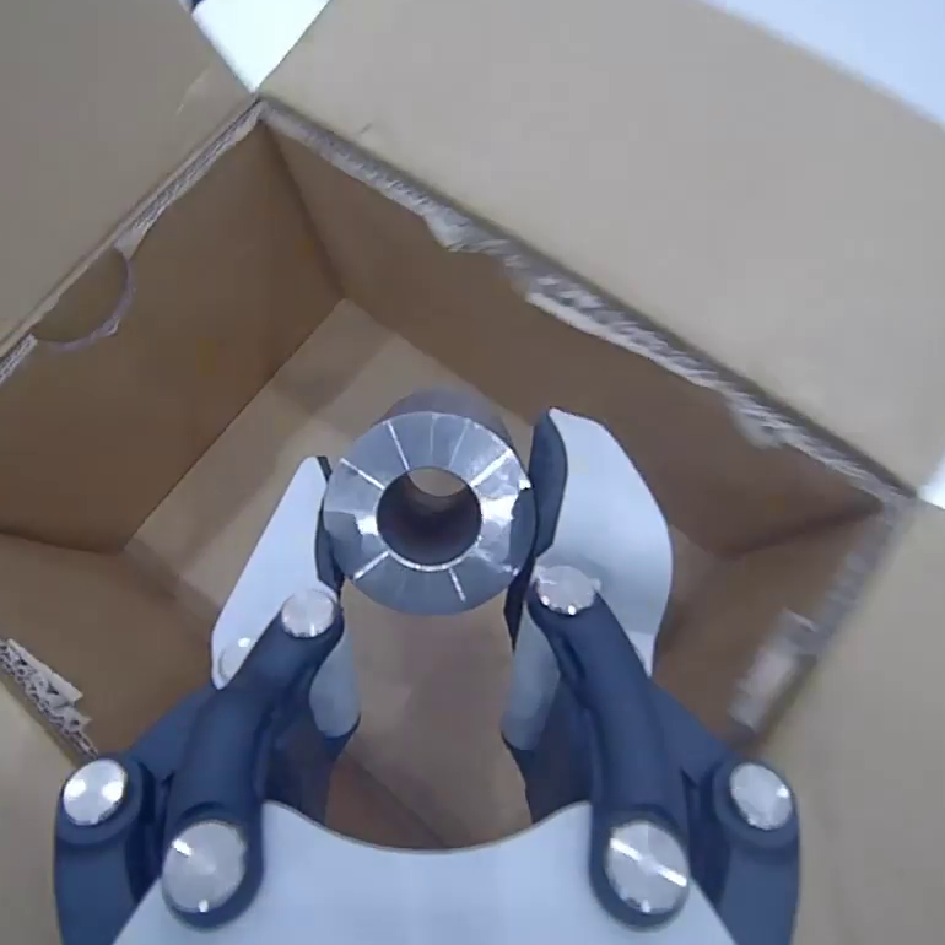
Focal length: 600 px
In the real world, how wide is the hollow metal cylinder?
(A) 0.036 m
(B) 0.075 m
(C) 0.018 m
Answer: (A) 0.036 m
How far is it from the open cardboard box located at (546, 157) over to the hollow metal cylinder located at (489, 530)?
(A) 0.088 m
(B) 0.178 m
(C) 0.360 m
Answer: (B) 0.178 m
